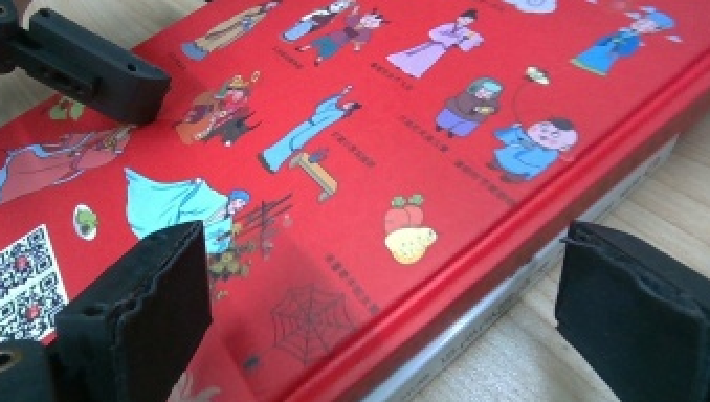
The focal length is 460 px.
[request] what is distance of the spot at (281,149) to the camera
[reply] 5.5 inches
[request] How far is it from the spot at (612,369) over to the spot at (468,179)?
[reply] 2.3 inches
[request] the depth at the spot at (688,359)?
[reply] 2.4 inches
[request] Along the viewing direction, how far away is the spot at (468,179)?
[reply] 4.7 inches
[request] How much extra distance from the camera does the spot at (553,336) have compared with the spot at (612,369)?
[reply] 1.8 inches
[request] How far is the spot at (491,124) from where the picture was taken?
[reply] 5.1 inches
